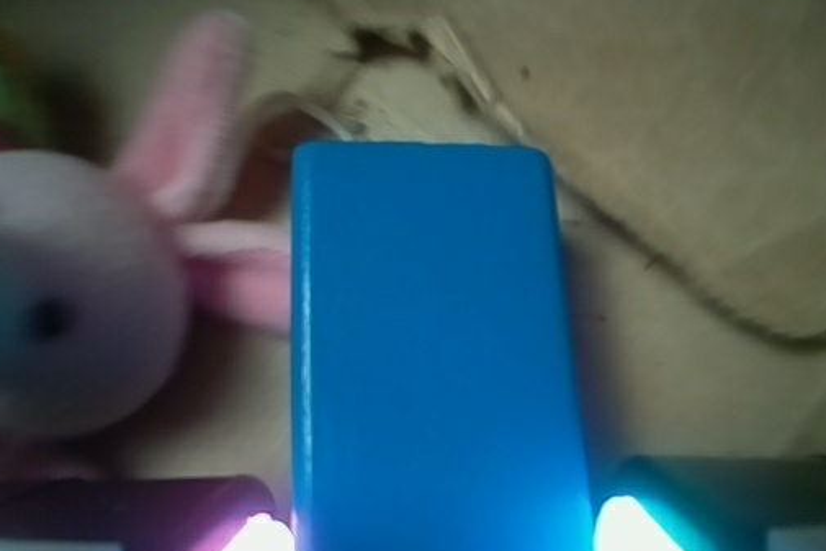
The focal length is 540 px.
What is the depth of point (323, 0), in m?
0.096
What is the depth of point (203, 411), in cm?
8.3
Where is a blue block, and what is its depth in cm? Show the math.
Position in the image: (427, 412)
Opposite edges: (293, 427), (581, 421)
Apparent size = sqrt((581 - 293)^2 + (427 - 421)^2) = 288 px
Physical size: about 3.0 cm
Distance from the camera = focal length * physical size / apparent size = 540 * 3.0 / 288 = 5.6 cm
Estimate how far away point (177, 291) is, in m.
0.072
